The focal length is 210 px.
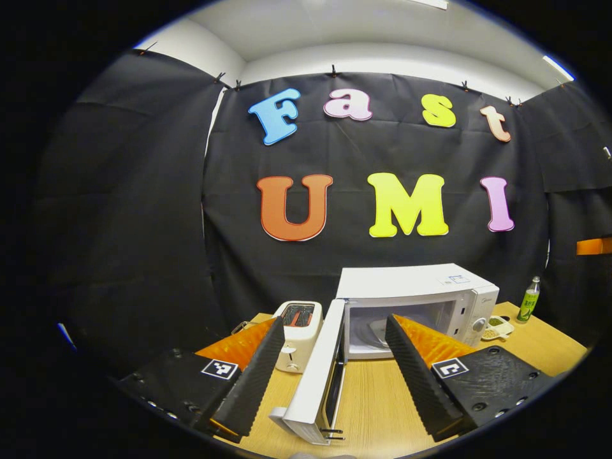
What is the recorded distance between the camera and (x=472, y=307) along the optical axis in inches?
12.31

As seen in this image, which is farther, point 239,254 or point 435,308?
point 239,254

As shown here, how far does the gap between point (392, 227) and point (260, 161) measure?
615 millimetres

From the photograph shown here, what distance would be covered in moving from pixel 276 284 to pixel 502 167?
117.5cm

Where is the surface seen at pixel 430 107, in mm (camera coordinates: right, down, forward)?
(550, -670, 662)

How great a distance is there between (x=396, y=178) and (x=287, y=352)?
0.754 m

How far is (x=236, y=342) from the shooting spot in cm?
10.3

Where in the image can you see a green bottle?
[530,299]

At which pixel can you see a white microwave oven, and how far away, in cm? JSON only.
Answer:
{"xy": [419, 294], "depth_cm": 35.4}

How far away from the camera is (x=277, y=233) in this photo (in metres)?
0.785

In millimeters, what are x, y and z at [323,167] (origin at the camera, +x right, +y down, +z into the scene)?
(63, -277, 766)

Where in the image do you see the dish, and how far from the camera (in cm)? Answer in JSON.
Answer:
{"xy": [496, 327], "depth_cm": 36.5}

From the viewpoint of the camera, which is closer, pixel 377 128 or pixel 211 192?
pixel 377 128

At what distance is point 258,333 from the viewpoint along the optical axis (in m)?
0.118

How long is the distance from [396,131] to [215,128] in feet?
2.757

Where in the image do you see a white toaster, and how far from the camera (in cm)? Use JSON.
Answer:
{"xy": [297, 331], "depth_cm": 39.4}

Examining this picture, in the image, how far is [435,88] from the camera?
2.114 ft

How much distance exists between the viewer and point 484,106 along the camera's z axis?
1.865 ft

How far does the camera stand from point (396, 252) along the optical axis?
72.2 centimetres

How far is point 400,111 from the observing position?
2.291 feet

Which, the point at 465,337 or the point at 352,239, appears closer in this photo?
the point at 465,337
